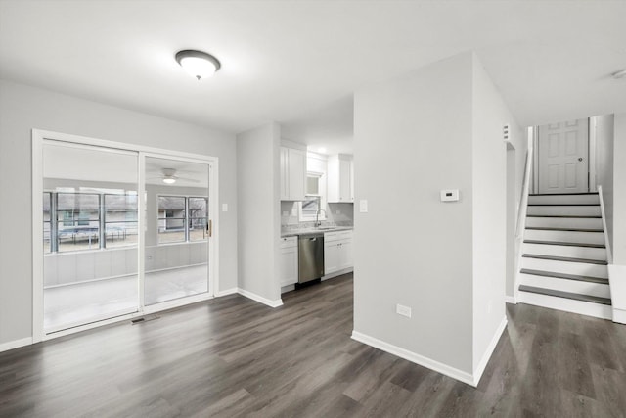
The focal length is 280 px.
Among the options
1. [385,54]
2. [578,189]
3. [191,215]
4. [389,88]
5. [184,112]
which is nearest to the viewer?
[385,54]

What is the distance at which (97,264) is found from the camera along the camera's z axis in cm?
460

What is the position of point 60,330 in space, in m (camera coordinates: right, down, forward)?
(-2.73, 1.31, 3.00)

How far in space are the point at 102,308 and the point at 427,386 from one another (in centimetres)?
394

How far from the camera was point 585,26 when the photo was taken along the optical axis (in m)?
1.85

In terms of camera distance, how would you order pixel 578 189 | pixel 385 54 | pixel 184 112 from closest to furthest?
pixel 385 54, pixel 184 112, pixel 578 189

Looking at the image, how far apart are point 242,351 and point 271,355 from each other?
0.30 m

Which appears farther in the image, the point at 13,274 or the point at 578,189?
the point at 578,189

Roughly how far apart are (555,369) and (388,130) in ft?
8.16

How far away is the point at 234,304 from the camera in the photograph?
156 inches

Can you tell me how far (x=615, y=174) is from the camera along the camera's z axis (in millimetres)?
3600

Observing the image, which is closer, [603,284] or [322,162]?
[603,284]

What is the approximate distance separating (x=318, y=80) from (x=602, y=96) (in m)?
3.06

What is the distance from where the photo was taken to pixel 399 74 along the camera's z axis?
251cm

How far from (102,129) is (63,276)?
262 centimetres

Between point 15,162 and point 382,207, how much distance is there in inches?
142

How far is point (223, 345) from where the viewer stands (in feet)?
9.17

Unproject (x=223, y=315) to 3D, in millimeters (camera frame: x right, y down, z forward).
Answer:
(-1147, 1367, 3557)

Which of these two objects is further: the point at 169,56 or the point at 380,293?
the point at 380,293

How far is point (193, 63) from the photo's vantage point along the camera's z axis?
2188 millimetres

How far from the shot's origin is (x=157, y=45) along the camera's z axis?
82.3 inches

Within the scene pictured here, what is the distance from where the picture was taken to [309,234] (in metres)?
4.86

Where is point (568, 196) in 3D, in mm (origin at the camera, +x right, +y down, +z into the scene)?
(4927, -245, 5344)
